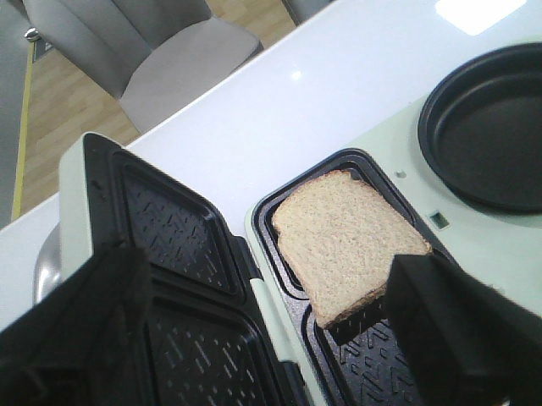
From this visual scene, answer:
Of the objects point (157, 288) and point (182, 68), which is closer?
point (157, 288)

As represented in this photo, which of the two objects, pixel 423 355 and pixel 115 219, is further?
pixel 115 219

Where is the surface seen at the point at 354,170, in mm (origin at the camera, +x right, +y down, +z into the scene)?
(79, -13, 399)

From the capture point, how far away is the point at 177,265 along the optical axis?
0.971 feet

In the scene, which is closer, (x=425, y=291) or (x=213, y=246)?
(x=425, y=291)

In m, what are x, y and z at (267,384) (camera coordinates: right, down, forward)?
(-0.003, 0.136, 0.284)

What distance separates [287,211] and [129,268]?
0.300 meters

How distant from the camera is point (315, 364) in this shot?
32.0 cm

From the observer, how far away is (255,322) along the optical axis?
32.0 centimetres

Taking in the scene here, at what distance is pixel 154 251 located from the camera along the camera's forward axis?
0.932ft

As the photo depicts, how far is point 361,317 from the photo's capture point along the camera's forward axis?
1.067ft

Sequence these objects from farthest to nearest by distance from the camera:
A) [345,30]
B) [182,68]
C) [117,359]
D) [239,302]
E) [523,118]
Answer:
[182,68] > [345,30] > [523,118] > [239,302] > [117,359]

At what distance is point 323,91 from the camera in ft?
1.825

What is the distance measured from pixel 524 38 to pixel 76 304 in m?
0.530

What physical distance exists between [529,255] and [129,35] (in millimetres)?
1375

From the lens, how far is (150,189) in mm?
336

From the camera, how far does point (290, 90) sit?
1.919 feet

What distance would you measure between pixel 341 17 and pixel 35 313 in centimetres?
62.5

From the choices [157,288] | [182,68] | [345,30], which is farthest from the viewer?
[182,68]

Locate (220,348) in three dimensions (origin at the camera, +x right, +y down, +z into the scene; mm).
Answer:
(-34, 109, 275)

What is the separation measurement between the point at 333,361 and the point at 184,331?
12.5 centimetres

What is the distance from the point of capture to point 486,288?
0.282ft
